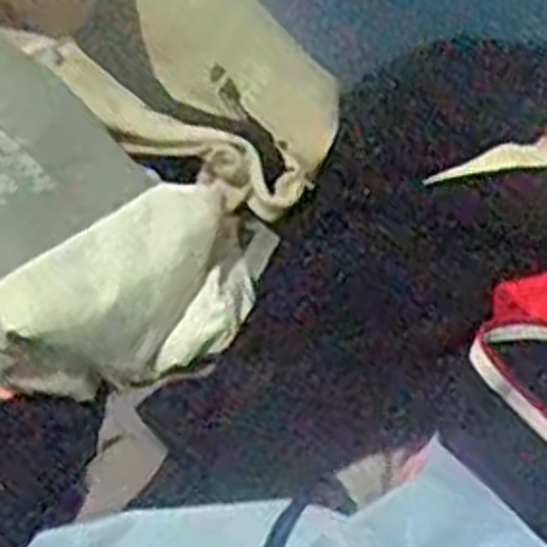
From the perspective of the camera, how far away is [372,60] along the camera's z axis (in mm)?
767

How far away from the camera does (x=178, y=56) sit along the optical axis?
2.763 feet

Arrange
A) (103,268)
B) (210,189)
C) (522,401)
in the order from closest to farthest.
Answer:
(522,401)
(103,268)
(210,189)

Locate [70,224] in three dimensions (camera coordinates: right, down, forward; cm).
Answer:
(-13.7, -3.4, 76.3)

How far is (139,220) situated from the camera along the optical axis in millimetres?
744

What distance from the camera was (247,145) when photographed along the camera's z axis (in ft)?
2.561

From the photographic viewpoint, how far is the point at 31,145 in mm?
744

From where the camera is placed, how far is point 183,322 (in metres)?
0.723

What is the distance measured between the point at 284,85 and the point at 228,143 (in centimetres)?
6.4

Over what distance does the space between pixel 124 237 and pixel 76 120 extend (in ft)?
0.332

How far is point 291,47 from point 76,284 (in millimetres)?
243

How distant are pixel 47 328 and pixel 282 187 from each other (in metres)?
0.189

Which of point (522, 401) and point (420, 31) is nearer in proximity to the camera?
point (522, 401)

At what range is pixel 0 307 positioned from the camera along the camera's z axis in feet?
2.238

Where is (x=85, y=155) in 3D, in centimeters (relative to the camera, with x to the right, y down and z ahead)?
(-12.9, -8.2, 77.4)

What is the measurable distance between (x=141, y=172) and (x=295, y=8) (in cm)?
16.2

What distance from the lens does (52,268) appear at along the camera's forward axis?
69.2 centimetres

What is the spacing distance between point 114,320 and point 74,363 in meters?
0.039

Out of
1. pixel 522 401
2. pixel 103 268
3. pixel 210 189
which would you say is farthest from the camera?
pixel 210 189

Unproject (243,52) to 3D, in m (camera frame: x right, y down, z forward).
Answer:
(-0.022, -0.164, 0.827)

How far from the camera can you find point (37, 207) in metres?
0.742

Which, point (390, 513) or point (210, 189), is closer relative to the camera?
point (390, 513)
